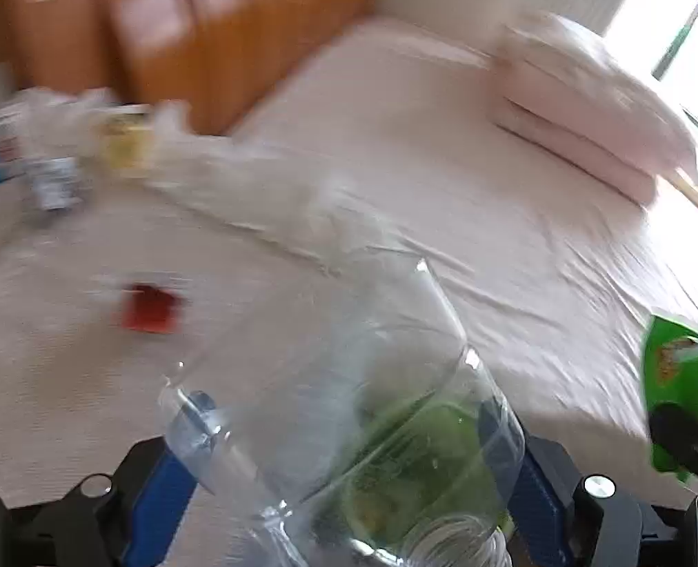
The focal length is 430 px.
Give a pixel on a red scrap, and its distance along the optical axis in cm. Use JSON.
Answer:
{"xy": [150, 311], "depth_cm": 26.6}

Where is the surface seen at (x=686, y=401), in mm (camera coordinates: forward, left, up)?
(127, -138, -47)

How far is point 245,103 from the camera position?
898 mm

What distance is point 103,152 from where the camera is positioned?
354 millimetres

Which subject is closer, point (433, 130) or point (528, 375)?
point (528, 375)

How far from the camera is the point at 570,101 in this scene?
3.258 feet

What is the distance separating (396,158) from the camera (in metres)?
0.949

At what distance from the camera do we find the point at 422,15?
149.2 centimetres

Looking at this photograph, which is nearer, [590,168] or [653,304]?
[653,304]

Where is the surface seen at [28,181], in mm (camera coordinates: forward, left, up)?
(275, 268, 88)

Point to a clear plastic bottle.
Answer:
(354, 435)

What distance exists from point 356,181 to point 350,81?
428 mm

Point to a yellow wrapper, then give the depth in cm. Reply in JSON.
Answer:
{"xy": [126, 142], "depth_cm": 33.5}

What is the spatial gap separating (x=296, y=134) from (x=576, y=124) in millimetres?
797

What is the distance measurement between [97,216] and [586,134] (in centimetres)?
123.2

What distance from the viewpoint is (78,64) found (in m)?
0.442

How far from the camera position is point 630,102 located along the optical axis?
3.076 ft

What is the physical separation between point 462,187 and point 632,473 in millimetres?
750

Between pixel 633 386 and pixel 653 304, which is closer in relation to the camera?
pixel 633 386

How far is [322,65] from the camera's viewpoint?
3.691ft
